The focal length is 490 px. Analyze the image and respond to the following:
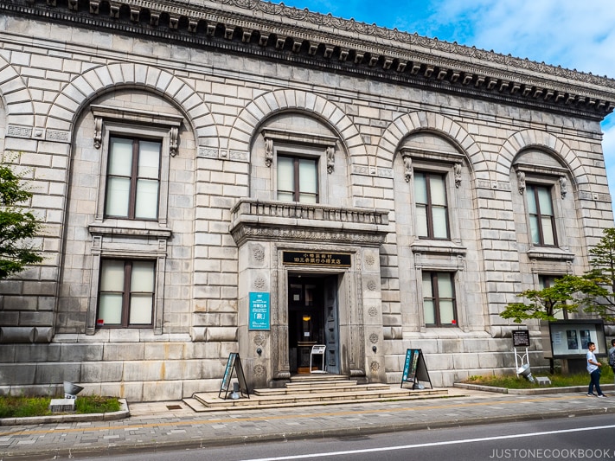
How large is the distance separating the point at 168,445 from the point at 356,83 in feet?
57.6

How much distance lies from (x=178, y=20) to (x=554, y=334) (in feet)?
65.9

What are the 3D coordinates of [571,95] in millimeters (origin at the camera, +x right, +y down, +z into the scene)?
(14121, -7228, 26578)

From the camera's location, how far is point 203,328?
17.7 metres

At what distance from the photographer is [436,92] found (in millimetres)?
24172

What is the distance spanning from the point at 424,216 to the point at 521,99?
8.95 metres

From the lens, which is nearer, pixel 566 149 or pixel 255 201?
pixel 255 201

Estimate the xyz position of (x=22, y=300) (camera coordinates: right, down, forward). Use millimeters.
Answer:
(-9438, 2316, 15933)

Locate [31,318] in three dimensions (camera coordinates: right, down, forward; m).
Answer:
(-9.11, 2.91, 15.91)

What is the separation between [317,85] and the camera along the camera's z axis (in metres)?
21.8

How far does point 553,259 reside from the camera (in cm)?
2475

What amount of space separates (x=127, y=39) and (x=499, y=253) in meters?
18.7

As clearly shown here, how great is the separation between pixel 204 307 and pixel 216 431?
6.91m

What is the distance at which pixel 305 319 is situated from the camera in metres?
19.7

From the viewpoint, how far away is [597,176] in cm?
2699

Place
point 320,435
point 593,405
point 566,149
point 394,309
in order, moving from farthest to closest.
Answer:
point 566,149, point 394,309, point 593,405, point 320,435

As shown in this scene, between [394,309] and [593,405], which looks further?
[394,309]

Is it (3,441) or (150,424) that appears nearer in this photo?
(3,441)

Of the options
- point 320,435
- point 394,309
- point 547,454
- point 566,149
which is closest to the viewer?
point 547,454

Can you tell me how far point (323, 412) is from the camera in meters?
14.0

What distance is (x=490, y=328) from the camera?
22.2 m

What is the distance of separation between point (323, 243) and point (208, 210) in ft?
15.1

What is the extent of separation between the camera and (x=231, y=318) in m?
18.2
